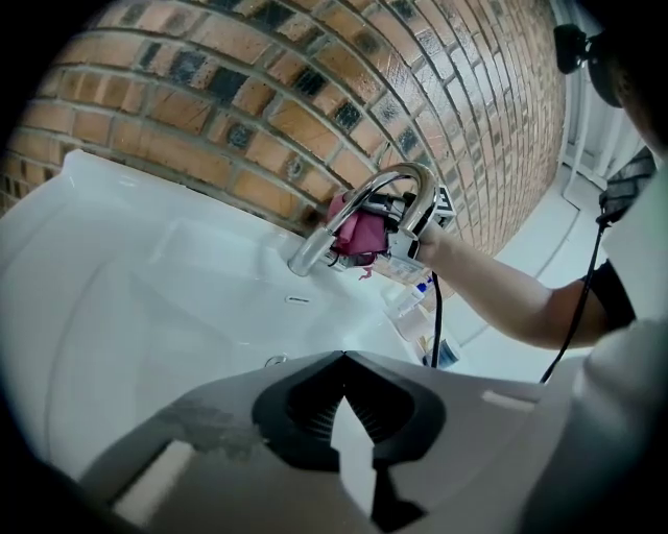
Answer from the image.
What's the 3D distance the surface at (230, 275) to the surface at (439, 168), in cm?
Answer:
Around 49.5 centimetres
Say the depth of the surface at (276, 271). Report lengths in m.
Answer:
Around 0.271 metres
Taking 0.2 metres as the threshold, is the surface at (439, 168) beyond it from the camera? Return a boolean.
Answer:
True
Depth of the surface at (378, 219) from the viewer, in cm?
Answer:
Around 26.7 centimetres
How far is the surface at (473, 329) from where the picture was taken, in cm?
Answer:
Around 94.9 centimetres
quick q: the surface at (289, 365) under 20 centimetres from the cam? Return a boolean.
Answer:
True
